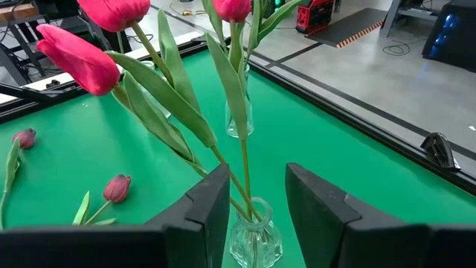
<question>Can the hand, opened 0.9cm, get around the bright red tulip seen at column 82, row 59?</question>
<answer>No.</answer>
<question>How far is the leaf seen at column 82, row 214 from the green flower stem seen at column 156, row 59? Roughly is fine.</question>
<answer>32cm.</answer>
